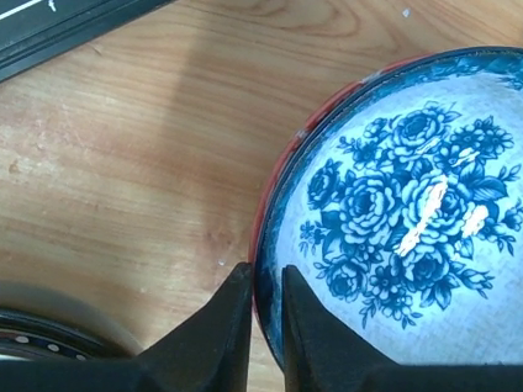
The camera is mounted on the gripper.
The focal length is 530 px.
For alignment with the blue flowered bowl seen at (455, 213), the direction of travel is right.
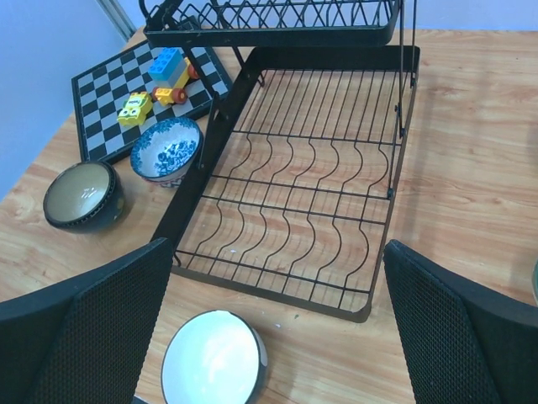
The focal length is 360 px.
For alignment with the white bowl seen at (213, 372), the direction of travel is left.
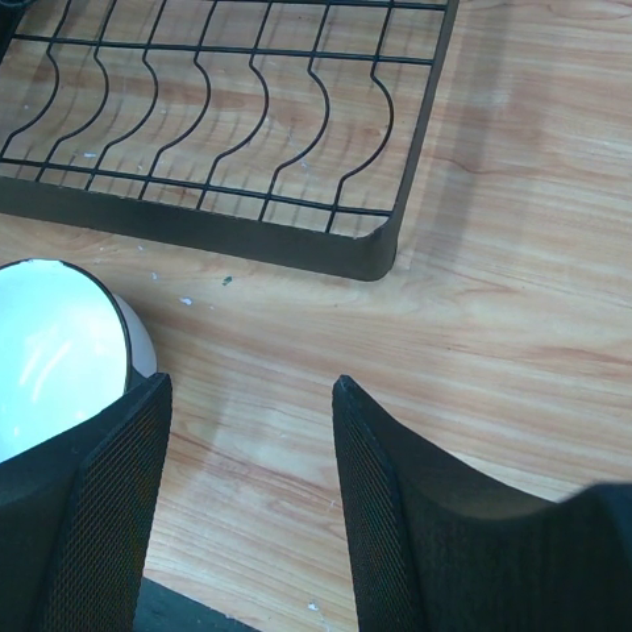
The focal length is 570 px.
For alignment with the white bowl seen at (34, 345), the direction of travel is left.
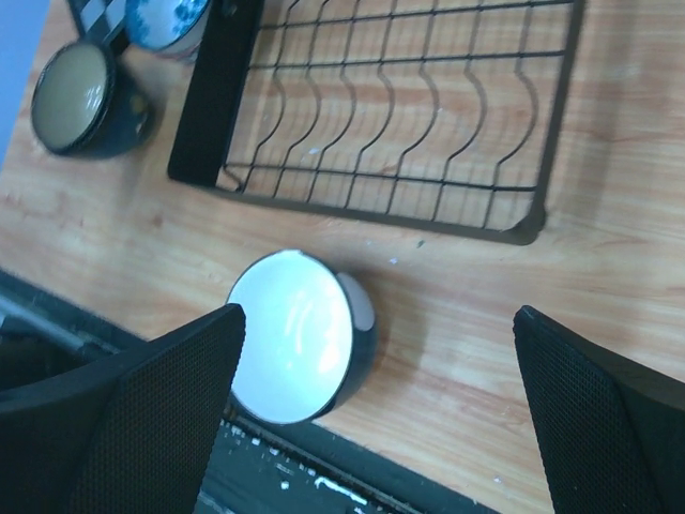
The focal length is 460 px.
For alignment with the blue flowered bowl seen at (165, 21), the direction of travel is left.
